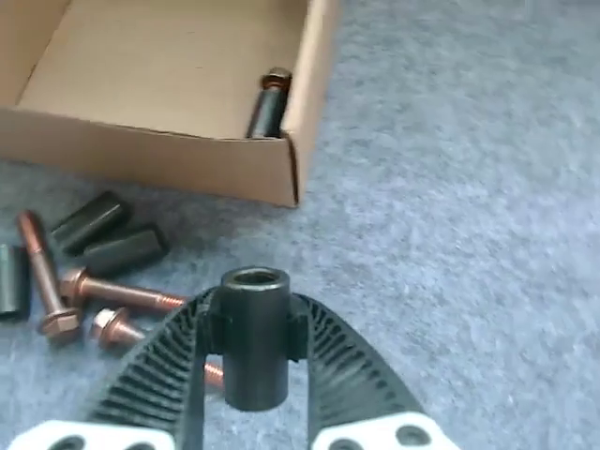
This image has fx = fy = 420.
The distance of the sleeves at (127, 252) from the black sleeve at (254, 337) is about 4.7 in.
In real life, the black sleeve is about 1.6 in long.
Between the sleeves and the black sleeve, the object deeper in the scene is the sleeves.
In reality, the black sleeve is 0.8 in wide.
